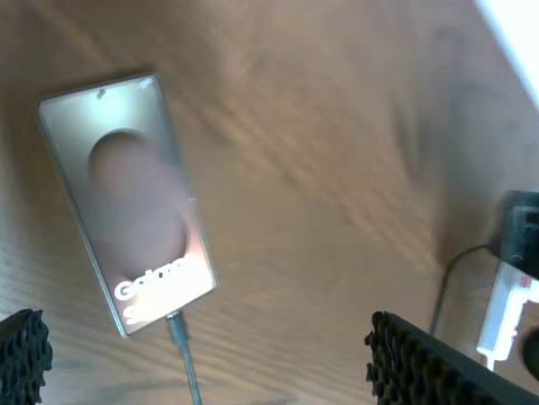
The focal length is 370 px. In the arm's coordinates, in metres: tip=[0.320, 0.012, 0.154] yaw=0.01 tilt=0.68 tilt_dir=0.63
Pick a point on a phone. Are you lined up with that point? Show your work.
Phone: at (106, 125)
Going straight down, the gripper lands at: (75, 237)
Error right in the picture ≈ 0.018 m
Error up in the picture ≈ 0.070 m
Picture right, in the arm's axes = (cos(yaw), sin(yaw)) = (cos(0.01), sin(0.01)) = (1.000, 0.010)
Picture up, in the arm's axes = (-sin(yaw), cos(yaw)) = (-0.010, 1.000)
Move = error right × picture right + error up × picture up = 0.018 × (1.000, 0.010) + 0.070 × (-0.010, 1.000) = (0.017, 0.070) m
Goal = tip + move = (0.320, 0.012) + (0.017, 0.070) = (0.337, 0.082) m
Length of the move = √(0.017² + 0.070²) = 0.072 m
Lined up (within 0.02 m)? 0.072 ≥ 0.02, so no
